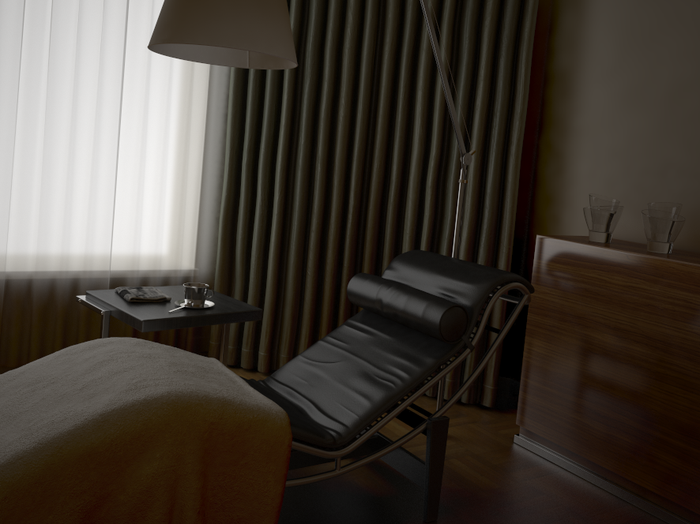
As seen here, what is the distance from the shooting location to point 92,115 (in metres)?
3.29

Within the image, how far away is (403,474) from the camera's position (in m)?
2.43

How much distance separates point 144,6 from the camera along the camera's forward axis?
3325mm

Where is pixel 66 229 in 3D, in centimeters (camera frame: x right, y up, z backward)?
(-132, 16, -329)

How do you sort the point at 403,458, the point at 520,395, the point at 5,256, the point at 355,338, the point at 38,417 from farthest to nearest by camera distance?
1. the point at 5,256
2. the point at 520,395
3. the point at 355,338
4. the point at 403,458
5. the point at 38,417

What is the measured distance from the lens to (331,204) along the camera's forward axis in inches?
138

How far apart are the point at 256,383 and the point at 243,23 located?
1.22 meters

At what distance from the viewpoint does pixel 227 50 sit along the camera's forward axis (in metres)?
2.30

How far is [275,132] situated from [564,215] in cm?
149

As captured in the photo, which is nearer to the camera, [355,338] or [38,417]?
[38,417]

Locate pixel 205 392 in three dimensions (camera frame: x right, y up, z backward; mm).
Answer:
(-376, -340, -1867)

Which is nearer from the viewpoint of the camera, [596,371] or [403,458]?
[403,458]

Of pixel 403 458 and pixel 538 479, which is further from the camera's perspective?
pixel 538 479

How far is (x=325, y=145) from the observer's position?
11.3 ft

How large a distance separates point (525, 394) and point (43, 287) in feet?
7.31

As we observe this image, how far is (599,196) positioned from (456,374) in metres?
1.12

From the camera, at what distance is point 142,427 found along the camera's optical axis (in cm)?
173

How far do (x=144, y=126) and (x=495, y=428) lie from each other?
2.18 meters

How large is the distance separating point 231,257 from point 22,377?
1.73 meters

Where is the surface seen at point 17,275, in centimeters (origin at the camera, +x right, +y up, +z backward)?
(-152, -6, -325)

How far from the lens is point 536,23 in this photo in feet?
11.1

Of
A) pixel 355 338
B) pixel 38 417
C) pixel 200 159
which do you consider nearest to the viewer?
pixel 38 417

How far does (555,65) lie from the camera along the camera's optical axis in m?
3.34
